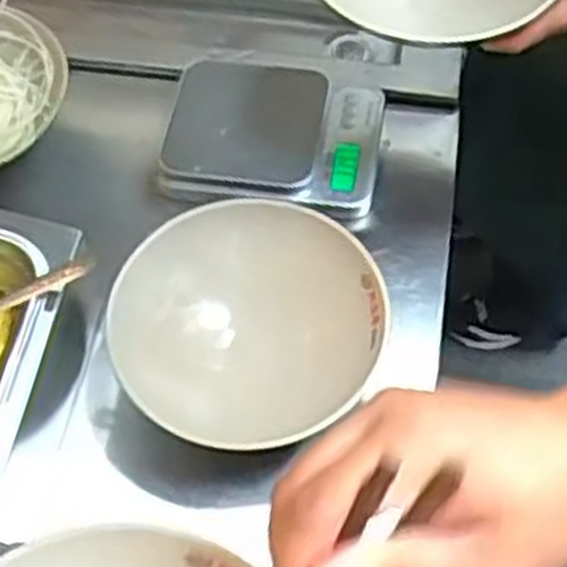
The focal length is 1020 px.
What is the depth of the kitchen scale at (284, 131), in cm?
90.0
